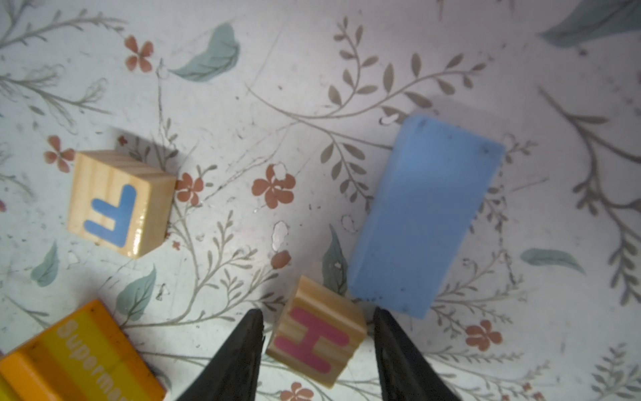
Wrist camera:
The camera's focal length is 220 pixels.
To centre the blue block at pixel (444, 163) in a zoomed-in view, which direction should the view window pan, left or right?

right

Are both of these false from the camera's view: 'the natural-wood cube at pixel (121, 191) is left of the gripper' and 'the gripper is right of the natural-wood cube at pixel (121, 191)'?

no

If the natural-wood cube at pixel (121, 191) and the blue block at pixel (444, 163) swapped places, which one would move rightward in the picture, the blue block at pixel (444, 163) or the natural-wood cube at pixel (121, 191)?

the natural-wood cube

